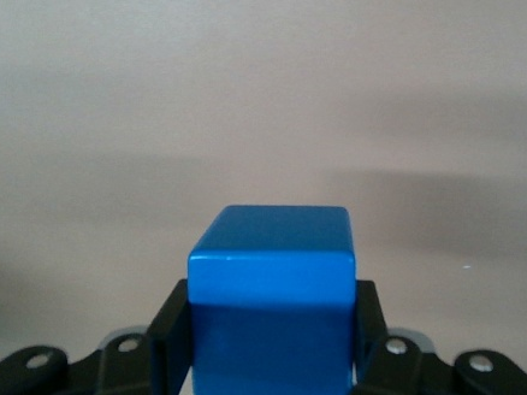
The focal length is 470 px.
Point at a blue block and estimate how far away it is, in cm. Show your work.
Pixel: (272, 306)
Opposite edges: (190, 307), (354, 307)
Size in pixels = 354 − 190 = 164 px
True size ≈ 4.7 cm
Distance from the camera = focal length × true size / size in pixels = 470 × 4.7 / 164 = 13.5 cm
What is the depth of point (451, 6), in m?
0.301
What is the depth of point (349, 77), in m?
0.316
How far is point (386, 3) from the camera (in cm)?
30.4
